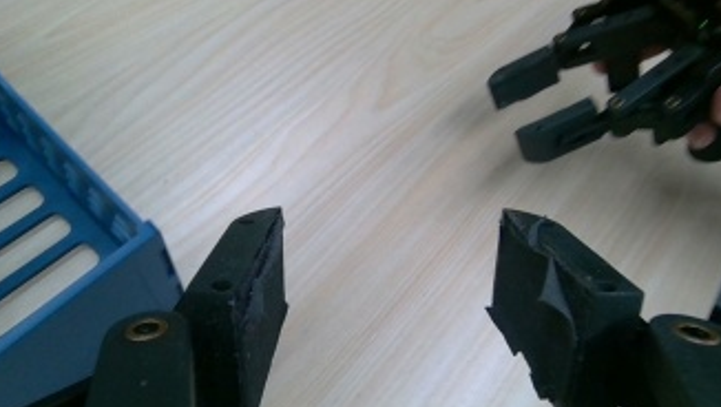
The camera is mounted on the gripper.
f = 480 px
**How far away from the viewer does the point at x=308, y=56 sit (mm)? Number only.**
344

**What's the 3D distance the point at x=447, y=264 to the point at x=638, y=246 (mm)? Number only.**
132

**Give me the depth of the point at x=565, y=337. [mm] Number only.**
78

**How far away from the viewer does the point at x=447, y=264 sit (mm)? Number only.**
279

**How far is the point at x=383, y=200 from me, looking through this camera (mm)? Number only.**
294

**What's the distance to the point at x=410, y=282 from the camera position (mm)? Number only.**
269

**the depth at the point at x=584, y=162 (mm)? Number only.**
339

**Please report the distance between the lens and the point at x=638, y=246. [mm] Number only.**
310

